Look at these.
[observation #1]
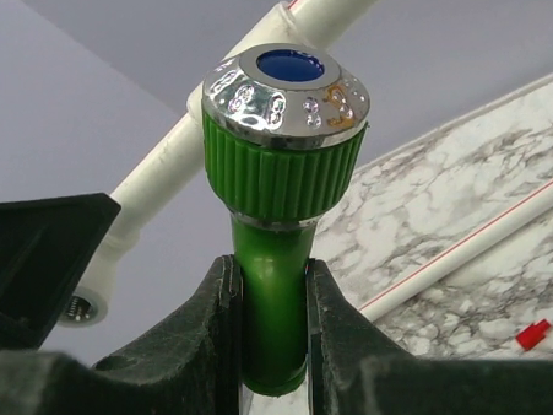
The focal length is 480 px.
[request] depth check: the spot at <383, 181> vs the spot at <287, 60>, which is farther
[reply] The spot at <383, 181>
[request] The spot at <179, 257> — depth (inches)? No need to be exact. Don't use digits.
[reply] Thirty-one inches
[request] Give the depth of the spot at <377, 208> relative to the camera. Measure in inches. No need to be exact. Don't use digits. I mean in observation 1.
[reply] Twenty-nine inches
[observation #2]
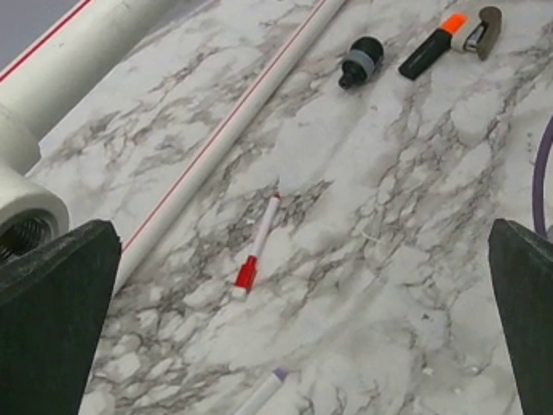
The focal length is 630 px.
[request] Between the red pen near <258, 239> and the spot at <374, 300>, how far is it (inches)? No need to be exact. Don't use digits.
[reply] Five inches
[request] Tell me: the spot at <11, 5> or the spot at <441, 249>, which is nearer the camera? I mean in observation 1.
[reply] The spot at <441, 249>
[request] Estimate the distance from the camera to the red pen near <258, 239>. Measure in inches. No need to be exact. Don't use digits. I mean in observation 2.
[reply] Twenty-four inches
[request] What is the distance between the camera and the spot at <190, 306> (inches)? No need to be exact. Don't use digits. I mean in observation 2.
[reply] Twenty-three inches
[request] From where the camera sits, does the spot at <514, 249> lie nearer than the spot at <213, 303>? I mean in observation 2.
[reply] Yep
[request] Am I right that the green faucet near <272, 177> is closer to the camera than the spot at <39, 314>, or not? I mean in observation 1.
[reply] Yep
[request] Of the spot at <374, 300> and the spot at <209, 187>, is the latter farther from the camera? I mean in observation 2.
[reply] Yep
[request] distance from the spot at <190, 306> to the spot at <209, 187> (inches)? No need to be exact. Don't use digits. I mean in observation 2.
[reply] Five inches
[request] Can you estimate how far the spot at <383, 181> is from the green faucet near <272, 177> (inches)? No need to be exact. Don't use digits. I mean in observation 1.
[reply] Twenty-seven inches
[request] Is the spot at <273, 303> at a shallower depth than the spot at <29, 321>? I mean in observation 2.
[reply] Nope
